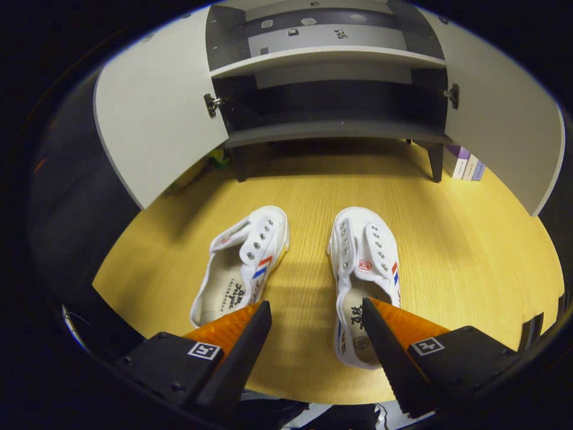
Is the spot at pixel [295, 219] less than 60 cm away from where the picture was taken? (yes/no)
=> yes
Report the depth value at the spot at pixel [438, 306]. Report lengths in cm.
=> 15.9 cm
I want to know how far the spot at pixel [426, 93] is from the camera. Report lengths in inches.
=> 10.7 in
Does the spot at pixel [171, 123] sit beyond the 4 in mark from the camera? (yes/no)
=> yes
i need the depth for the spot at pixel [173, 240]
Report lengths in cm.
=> 36.6 cm
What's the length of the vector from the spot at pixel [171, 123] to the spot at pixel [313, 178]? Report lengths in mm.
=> 333 mm
